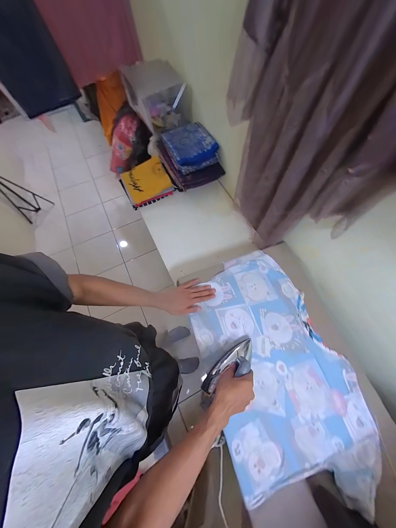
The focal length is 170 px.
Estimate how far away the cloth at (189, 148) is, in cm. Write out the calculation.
Edges: (170, 159), (216, 140)
Actual span ≈ 25.9 cm
Span in the image = √((216 − 170)² + (159 − 140)²) = 50 px
Distance from the camera = focal length × actual span / span in the image = 170 × 25.9 / 50 = 88.1 cm
